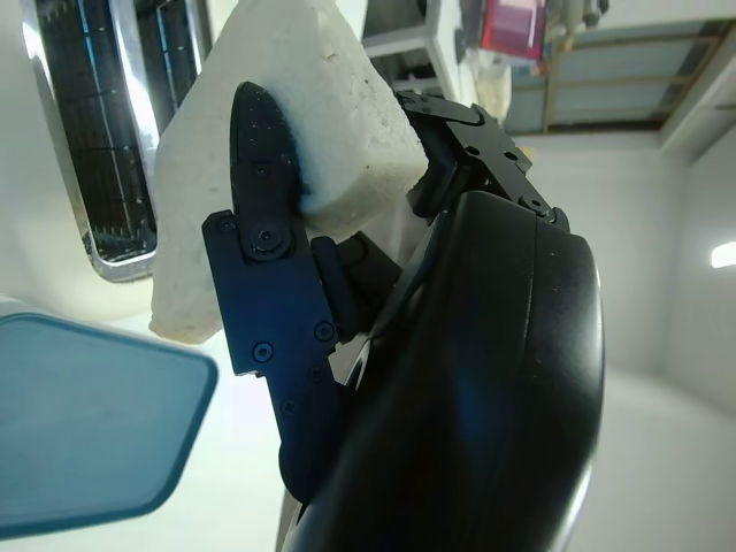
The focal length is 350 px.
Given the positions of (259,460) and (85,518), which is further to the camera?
(259,460)

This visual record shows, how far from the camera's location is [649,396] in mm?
3033

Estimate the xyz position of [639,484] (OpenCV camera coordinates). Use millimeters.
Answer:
(2288, 1728, 2708)

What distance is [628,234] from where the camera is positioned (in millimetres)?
3913

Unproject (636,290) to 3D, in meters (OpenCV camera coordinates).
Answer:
(3.037, 0.219, 3.707)

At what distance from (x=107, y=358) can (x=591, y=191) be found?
5.10 meters

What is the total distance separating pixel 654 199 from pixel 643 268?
84.8cm

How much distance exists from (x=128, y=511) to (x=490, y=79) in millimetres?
1810

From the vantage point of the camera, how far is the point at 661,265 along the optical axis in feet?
12.10

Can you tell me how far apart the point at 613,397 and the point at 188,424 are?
3832 millimetres

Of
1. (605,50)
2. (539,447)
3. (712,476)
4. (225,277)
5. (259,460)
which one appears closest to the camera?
(539,447)

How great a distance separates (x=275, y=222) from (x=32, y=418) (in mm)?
338

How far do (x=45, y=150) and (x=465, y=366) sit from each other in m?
0.35

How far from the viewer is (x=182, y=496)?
42.0cm

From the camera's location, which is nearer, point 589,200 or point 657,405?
point 657,405

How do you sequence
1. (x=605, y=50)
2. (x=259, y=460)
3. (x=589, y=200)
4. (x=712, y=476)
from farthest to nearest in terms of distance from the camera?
(x=589, y=200) > (x=605, y=50) > (x=712, y=476) > (x=259, y=460)

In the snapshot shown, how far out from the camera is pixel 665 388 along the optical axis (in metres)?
3.13

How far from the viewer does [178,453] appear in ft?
1.34

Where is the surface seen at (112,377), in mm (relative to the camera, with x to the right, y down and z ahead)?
(-233, 103, 328)

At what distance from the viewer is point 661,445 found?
2757 mm

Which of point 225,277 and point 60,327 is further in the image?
point 60,327

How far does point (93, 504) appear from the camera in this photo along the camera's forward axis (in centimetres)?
32.4

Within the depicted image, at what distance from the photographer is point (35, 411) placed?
27.4 centimetres
